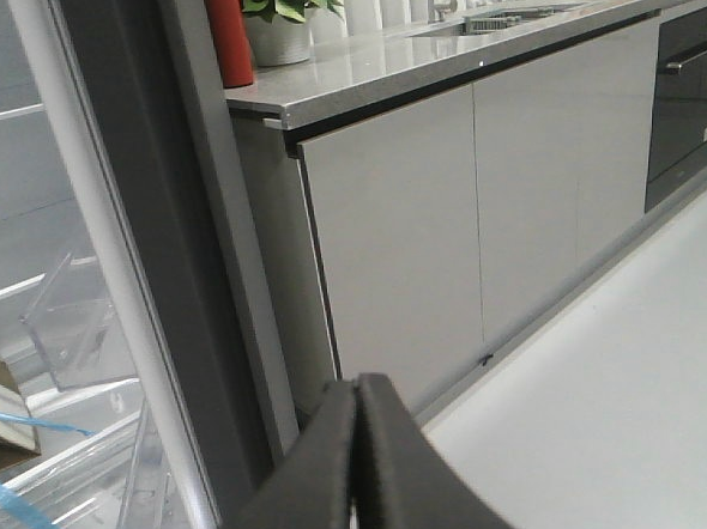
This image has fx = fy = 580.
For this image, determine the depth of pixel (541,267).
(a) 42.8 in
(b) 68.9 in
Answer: (b)
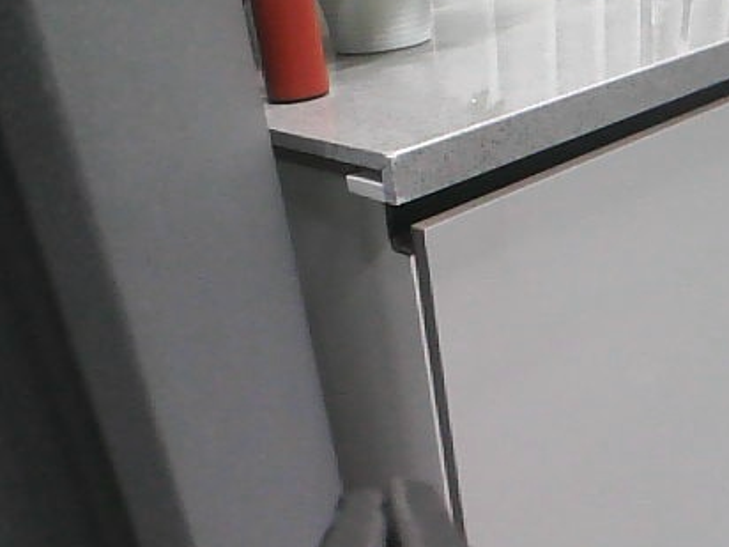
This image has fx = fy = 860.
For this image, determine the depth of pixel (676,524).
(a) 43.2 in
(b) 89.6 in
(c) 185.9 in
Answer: (a)
